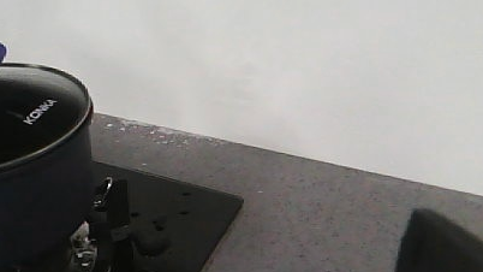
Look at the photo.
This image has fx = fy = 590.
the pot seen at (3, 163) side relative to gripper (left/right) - Left
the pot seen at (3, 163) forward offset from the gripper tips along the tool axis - 24 cm
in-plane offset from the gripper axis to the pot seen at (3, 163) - Left 12 cm / down 10 cm
